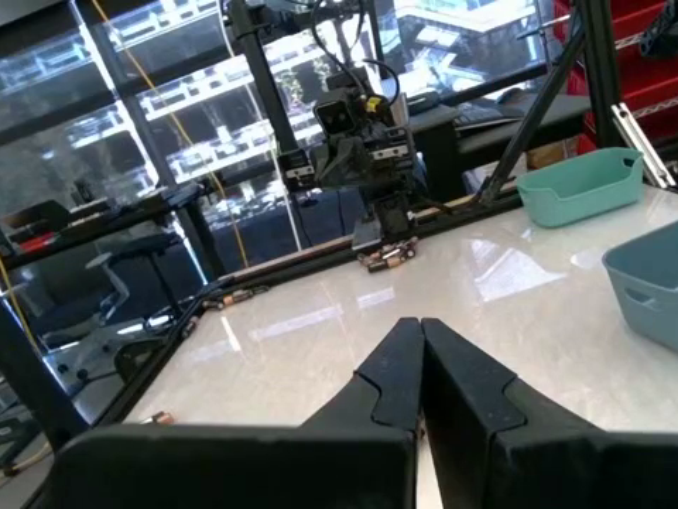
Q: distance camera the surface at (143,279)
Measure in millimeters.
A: Around 3491 millimeters
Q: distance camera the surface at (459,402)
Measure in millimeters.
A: Around 67 millimeters
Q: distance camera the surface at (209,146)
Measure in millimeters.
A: Around 3111 millimeters
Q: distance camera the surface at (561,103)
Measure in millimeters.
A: Around 1045 millimeters
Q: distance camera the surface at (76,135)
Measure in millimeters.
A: Around 3159 millimeters
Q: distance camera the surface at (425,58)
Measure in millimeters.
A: Around 2808 millimeters
